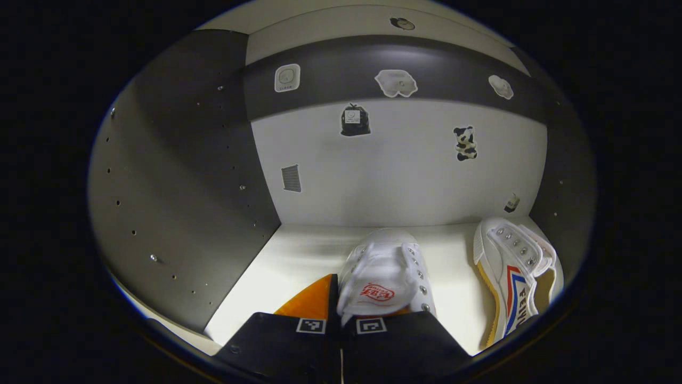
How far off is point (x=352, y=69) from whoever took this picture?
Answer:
5.8 in.
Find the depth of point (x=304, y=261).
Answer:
8.3 in.
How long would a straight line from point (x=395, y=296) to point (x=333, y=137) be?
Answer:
7.7 in.
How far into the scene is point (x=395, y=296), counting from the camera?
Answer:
3.6 in.
